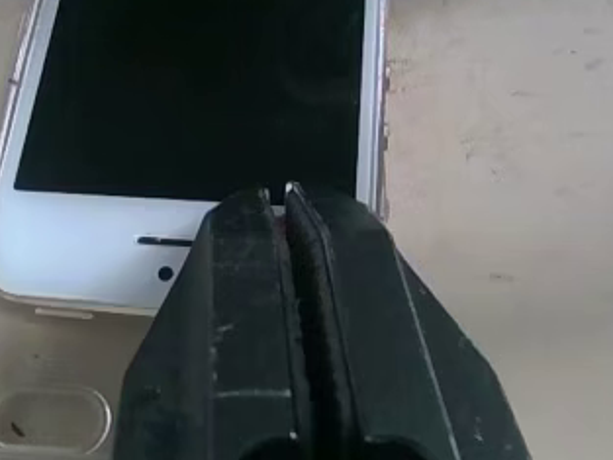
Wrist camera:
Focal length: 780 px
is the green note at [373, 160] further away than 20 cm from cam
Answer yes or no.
I don't see any green note in this image.
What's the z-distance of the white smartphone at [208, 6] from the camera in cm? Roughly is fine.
The white smartphone at [208, 6] sits 12 cm from the camera.
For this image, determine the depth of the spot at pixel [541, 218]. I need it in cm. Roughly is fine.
Relative to the camera, the spot at pixel [541, 218] sits at a depth of 12 cm.
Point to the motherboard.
I'd need a view that shows the motherboard, and this one doesn't.
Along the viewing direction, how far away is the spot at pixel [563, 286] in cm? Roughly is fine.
From the viewpoint of this photo, the spot at pixel [563, 286] is 11 cm away.
